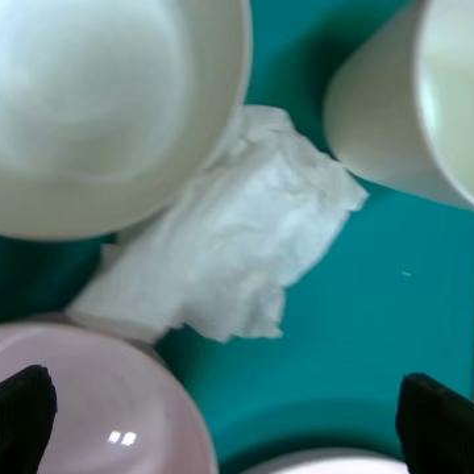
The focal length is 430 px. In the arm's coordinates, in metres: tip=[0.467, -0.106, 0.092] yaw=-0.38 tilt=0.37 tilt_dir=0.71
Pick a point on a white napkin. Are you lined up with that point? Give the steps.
White napkin: pixel (202, 270)
Spot straight below the gripper: (193, 304)
Gap right in the image: about 0.003 m
Gap up in the image: about 0.014 m
Image right, in the arm's axes = (cos(yaw), sin(yaw)) = (cos(-0.38), sin(-0.38)) = (0.929, -0.371)
Image up, in the arm's axes = (-sin(yaw), cos(yaw)) = (0.371, 0.929)
Move = gap right * image right + gap up * image up = 0.003 * (0.929, -0.371) + 0.014 * (0.371, 0.929) = (0.008, 0.012) m
Goal = tip + move = (0.467, -0.106) + (0.008, 0.012) = (0.475, -0.094) m
Length of the move = sqrt(0.008^2 + 0.012^2) = 0.014 m
Lined up (within 0.02 m)? 0.014 < 0.02, so yes
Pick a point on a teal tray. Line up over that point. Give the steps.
Teal tray: pixel (295, 393)
Spot straight below the gripper: (193, 304)
Gap right in the image: about 0.052 m
Gap up in the image: about -0.054 m
Image right, in the arm's axes = (cos(yaw), sin(yaw)) = (cos(-0.38), sin(-0.38)) = (0.929, -0.371)
Image up, in the arm's axes = (-sin(yaw), cos(yaw)) = (0.371, 0.929)
Move = gap right * image right + gap up * image up = 0.052 * (0.929, -0.371) + (-0.054) * (0.371, 0.929) = (0.028, -0.069) m
Goal = tip + move = (0.467, -0.106) + (0.028, -0.069) = (0.495, -0.175) m
Length of the move = sqrt(0.028^2 + (-0.069)^2) = 0.074 m
Lined up before moving (within 0.02 m)? 0.074 >= 0.02, so no
